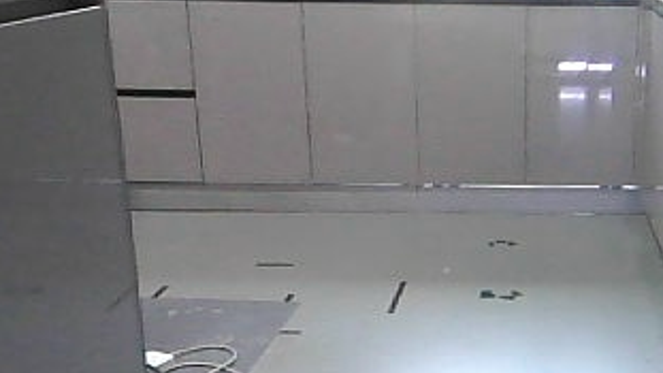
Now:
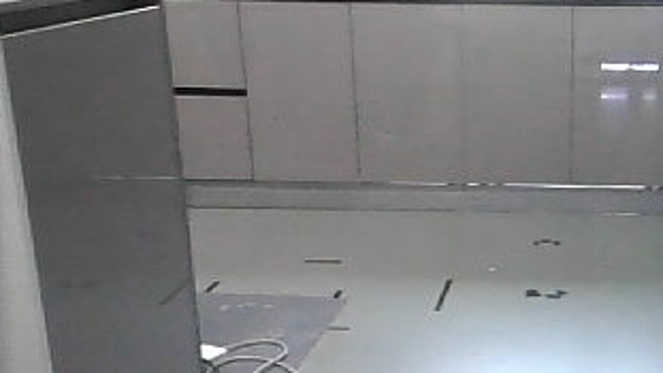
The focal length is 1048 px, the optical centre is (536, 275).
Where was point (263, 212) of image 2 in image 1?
[214, 214]
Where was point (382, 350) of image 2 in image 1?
[335, 353]
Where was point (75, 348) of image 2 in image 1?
[12, 355]
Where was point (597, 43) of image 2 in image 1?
[553, 43]
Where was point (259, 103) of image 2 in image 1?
[207, 104]
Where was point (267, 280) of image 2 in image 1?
[218, 283]
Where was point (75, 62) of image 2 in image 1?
[10, 62]
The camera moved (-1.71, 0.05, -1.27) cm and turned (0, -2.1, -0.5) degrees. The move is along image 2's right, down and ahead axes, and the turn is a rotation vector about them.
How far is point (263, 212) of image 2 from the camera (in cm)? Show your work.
Same point in image 1: (214, 214)
Lens distortion: small
With the camera's turn undone = (214, 214) rotated by (0, 2.1, 0.5) degrees = (256, 212)
Disparity in x = 256 - 263 = -7 px, too small to triangulate
Depth ≈ 381.7 cm
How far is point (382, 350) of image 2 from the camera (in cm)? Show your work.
Same point in image 1: (335, 353)
Lens distortion: small
With the camera's turn undone = (335, 353) rotated by (0, 2.1, 0.5) degrees = (374, 351)
Disparity in x = 374 - 382 = -8 px, too small to triangulate
Depth ≈ 256.9 cm
